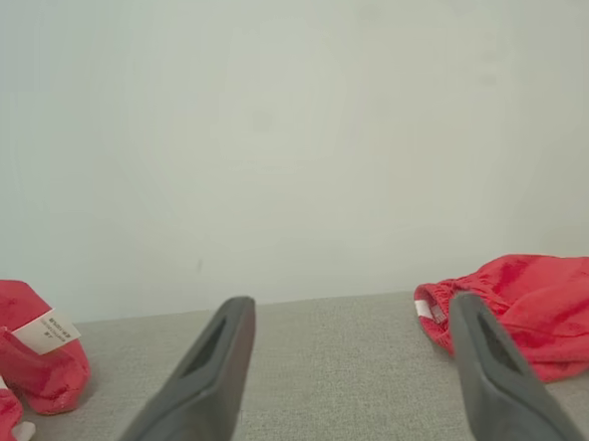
| depth to the spot at 191,1 | 61 cm |
| depth to the spot at 285,324 | 44 cm |
| depth to the spot at 546,405 | 7 cm |
| depth to the spot at 176,26 | 62 cm |
| depth to the spot at 38,343 | 34 cm |
| depth to the spot at 172,2 | 61 cm |
